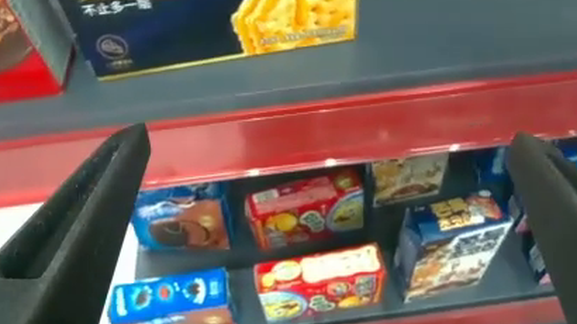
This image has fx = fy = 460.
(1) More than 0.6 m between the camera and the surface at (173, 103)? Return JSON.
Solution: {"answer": false}
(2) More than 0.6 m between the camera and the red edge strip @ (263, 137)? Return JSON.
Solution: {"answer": false}
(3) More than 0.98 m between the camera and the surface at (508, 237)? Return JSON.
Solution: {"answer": false}
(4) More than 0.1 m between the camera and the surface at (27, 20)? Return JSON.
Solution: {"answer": true}
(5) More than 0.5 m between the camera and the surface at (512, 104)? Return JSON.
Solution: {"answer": false}
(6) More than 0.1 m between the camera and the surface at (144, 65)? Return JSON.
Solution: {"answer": true}
